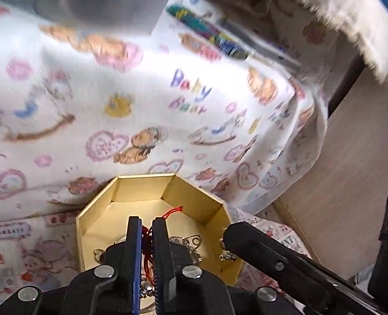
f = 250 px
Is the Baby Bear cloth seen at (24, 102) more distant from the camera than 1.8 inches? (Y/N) Y
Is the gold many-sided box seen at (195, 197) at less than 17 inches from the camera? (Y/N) Y
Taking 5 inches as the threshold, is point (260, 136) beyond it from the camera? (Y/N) Y
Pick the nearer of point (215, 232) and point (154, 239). point (154, 239)
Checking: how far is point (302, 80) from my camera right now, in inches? 9.7 inches
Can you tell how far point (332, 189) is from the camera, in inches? 11.8 inches
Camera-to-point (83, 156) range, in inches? 5.5 inches
